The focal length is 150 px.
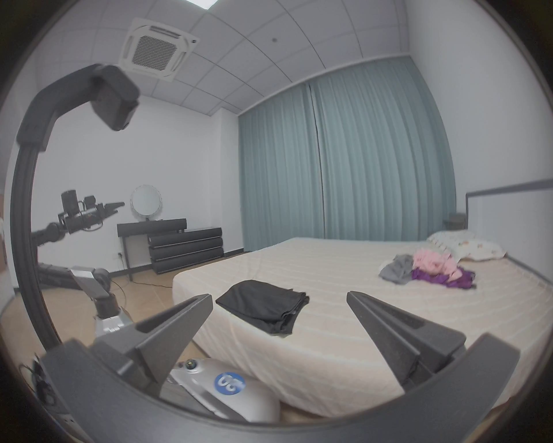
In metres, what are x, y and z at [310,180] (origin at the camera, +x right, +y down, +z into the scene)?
(0.480, -0.581, 2.048)

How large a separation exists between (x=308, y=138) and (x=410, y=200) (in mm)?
1578

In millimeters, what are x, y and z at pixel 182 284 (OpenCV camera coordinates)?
(-504, 334, 681)

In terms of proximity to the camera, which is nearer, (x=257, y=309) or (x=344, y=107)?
(x=257, y=309)

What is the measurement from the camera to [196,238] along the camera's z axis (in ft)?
7.291

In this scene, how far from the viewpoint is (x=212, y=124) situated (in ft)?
8.521

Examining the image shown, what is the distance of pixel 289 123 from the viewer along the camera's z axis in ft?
6.962

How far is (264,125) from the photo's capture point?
2414 millimetres

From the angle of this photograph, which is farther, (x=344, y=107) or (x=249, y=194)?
(x=249, y=194)

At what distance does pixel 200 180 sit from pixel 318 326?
291.8 cm

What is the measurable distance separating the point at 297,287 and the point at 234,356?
37.9 centimetres

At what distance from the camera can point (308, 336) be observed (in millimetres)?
341

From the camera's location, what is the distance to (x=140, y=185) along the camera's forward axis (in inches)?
67.87

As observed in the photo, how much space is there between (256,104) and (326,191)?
2202 millimetres

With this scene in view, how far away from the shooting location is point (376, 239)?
161.9 cm

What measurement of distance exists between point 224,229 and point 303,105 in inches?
97.51

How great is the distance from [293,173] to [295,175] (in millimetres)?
62

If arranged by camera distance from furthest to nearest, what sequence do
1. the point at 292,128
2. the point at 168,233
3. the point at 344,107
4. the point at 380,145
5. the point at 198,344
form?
the point at 292,128, the point at 168,233, the point at 344,107, the point at 380,145, the point at 198,344

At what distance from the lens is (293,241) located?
5.590 feet

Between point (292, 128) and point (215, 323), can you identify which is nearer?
point (215, 323)

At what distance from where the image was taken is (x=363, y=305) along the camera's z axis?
2.81 inches

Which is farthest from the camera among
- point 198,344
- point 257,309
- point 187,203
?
point 187,203

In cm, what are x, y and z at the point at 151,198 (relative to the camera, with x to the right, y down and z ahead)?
(-189.8, -36.0, 184.5)
